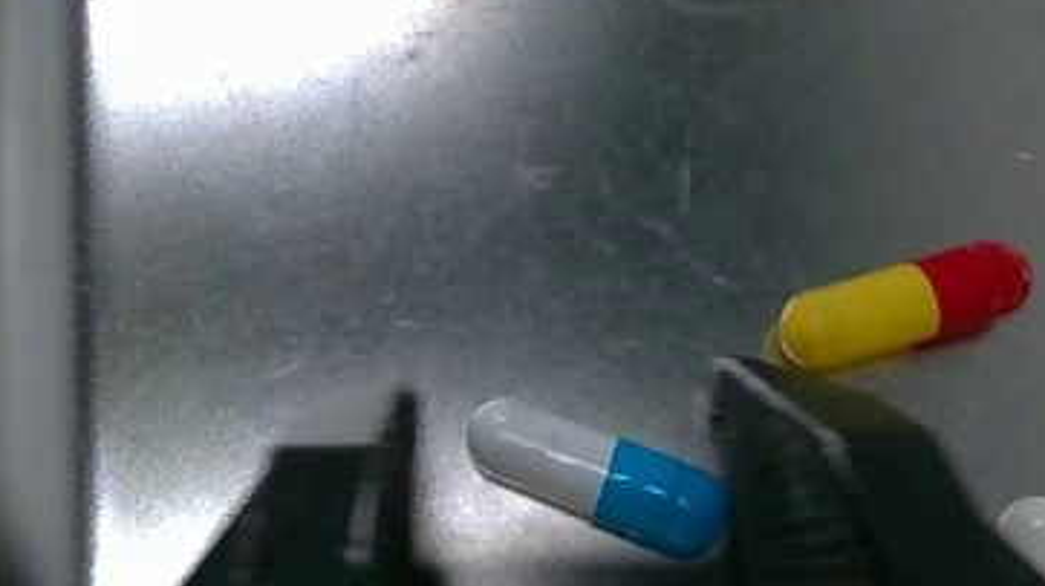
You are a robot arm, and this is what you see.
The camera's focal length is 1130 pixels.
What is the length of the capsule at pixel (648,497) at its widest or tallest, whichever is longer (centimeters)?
~2.4 cm.
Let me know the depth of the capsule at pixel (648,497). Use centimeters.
~10.0 cm.
